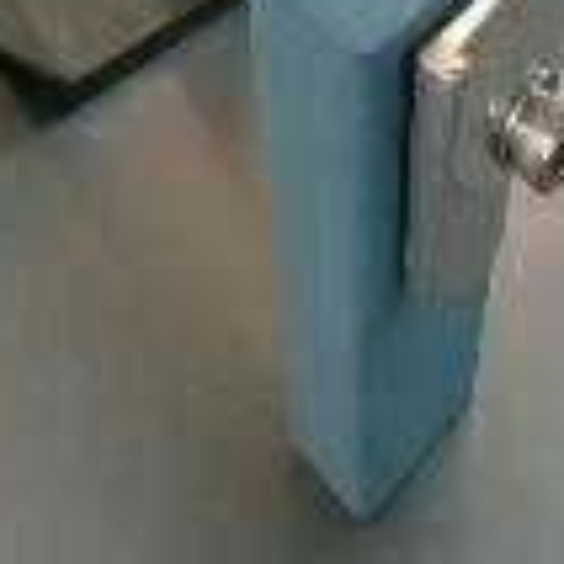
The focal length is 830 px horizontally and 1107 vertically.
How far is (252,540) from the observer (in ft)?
0.611

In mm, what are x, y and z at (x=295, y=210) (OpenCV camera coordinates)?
(3, -9, 146)

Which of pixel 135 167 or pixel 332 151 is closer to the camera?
pixel 332 151

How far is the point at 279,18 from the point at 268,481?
0.306ft

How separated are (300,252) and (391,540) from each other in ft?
0.201

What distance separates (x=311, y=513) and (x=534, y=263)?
0.080 metres

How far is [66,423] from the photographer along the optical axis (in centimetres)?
20.1

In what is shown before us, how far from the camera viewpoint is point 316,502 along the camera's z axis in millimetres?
189

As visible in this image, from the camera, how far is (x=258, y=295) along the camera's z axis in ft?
0.706

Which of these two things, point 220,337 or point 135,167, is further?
point 135,167

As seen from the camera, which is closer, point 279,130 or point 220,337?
point 279,130

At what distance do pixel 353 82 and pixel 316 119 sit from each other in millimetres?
12

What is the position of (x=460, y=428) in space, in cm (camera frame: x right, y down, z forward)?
(4.3, 2.6, 19.6)

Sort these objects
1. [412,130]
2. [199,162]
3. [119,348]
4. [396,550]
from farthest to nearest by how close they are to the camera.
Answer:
[199,162], [119,348], [396,550], [412,130]

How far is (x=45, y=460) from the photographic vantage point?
7.76 inches

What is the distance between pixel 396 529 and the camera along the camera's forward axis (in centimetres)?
18.6

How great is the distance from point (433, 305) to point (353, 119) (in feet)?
0.117

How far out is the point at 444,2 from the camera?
12.0 cm

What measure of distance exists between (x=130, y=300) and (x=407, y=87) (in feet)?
0.367

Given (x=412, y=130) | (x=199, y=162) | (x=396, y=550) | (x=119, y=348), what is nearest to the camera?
(x=412, y=130)

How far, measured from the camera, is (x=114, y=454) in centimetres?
19.7

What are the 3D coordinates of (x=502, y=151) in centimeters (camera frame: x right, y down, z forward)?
(3.2, -1.4, 11.9)

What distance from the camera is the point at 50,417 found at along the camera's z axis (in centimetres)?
20.2
